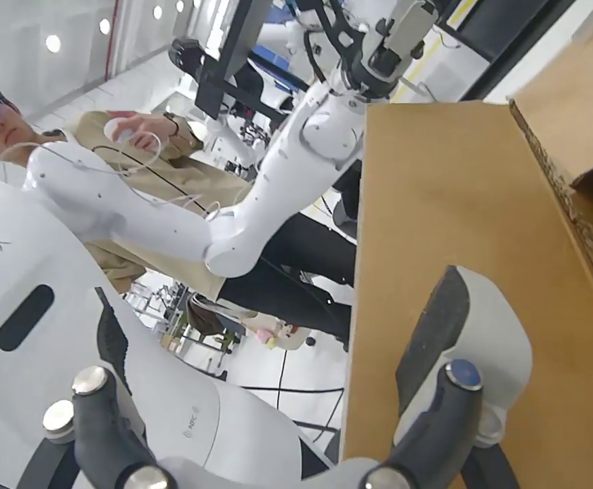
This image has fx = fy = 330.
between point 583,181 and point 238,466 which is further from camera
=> point 238,466
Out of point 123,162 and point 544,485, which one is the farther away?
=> point 123,162
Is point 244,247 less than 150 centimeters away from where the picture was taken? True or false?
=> True.
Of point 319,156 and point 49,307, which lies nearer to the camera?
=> point 49,307
